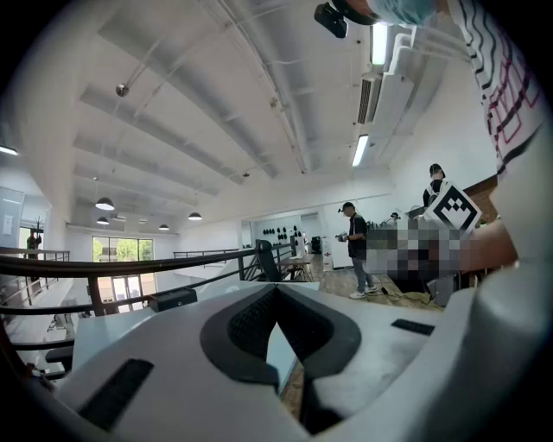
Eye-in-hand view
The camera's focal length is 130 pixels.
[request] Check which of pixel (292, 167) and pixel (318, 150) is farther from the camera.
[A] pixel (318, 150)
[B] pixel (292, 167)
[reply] [B] pixel (292, 167)
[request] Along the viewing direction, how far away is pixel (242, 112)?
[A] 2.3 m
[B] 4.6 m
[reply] [A] 2.3 m
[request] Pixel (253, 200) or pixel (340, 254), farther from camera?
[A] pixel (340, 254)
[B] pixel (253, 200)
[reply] [B] pixel (253, 200)
